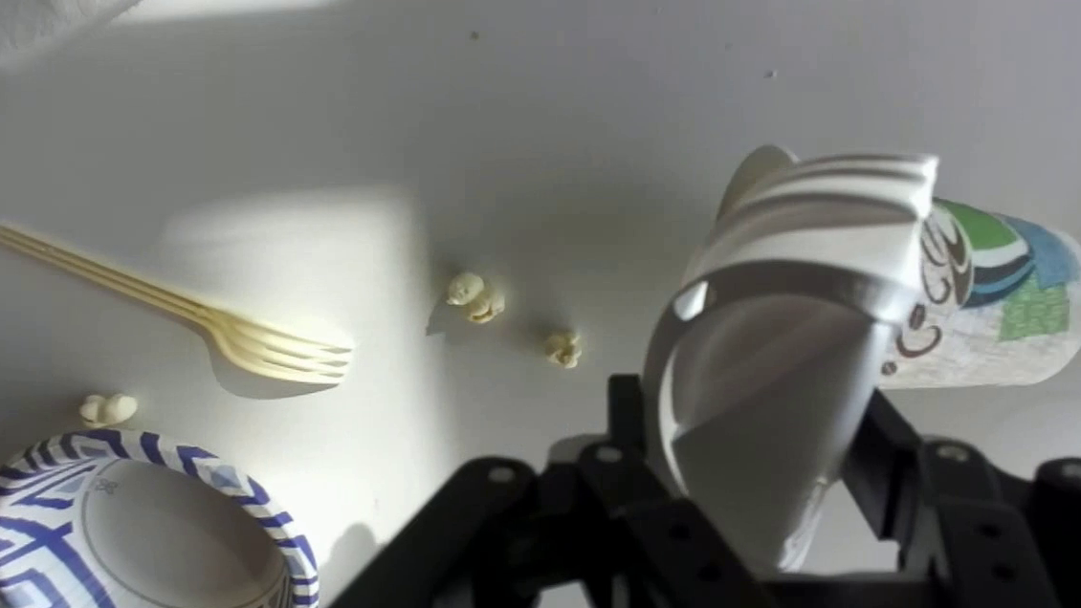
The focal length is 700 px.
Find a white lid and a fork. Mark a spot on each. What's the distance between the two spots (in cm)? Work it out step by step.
White lid: at (775, 382), depth ≈ 14.6 cm
Fork: at (259, 345), depth ≈ 30.3 cm
Offset across the image ≈ 18.6 cm
Depth offset = 30.3 - 14.6 = 15.7 cm
Straight-line distance = sqrt(offset across the image^2 + depth offset^2) = sqrt(18.6^2 + 15.7^2) = 24.3 cm
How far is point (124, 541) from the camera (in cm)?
35.7
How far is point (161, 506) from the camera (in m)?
0.35
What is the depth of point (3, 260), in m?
0.30
